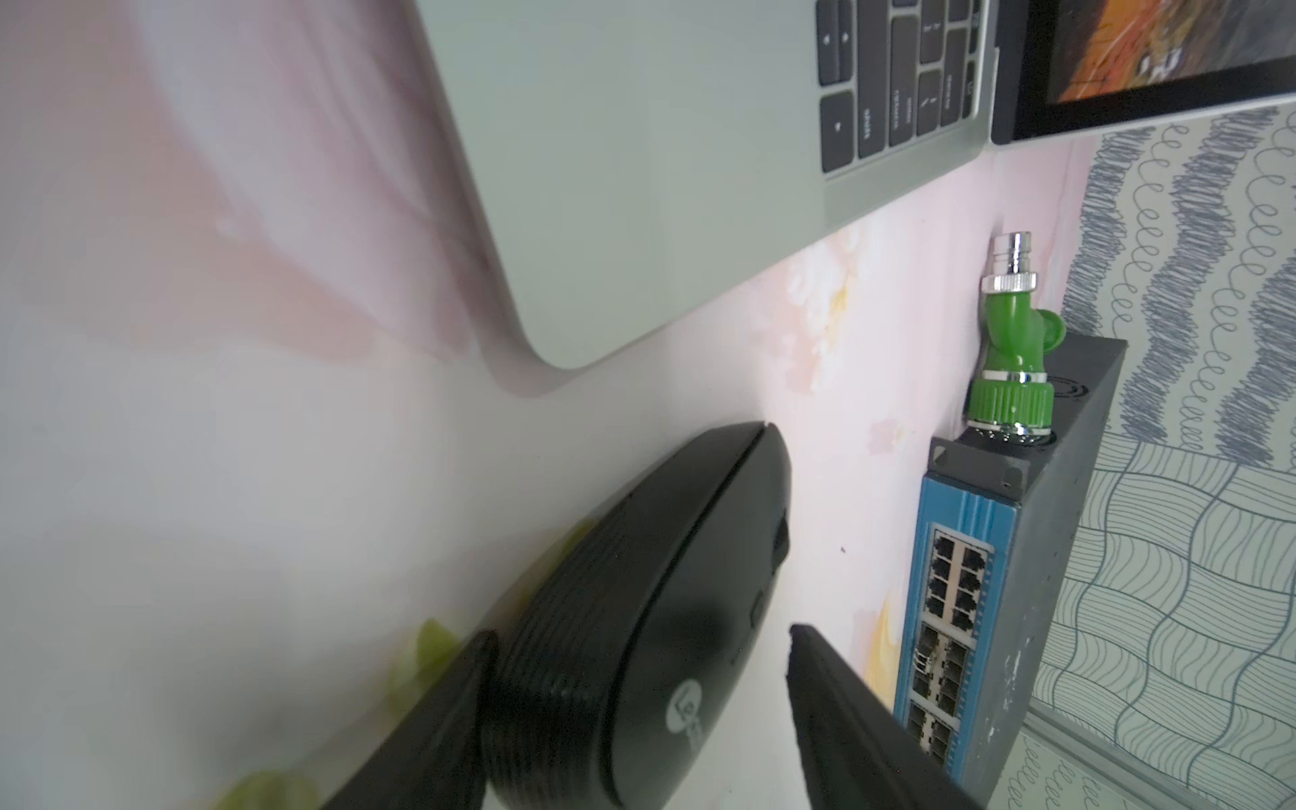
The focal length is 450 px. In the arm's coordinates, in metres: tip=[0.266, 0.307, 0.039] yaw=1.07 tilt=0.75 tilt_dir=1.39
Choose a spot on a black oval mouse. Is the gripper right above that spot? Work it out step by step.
Black oval mouse: pixel (631, 595)
Where the gripper would land: (644, 654)
Offset right in the image ~ -0.007 m
Offset up in the image ~ 0.019 m
Image right, in the arm's axes = (cos(yaw), sin(yaw)) = (cos(1.07), sin(1.07)) = (0.480, 0.877)
Image up, in the arm's axes = (-sin(yaw), cos(yaw)) = (-0.877, 0.480)
Move = offset right * image right + offset up * image up = -0.007 * (0.480, 0.877) + 0.019 * (-0.877, 0.480) = (-0.020, 0.003) m
Goal = tip + move = (0.266, 0.307) + (-0.020, 0.003) = (0.246, 0.310) m
Length of the move = sqrt((-0.020)**2 + 0.003**2) = 0.02022 m
Lined up (within 0.02 m)? 0.02022 >= 0.02, so no
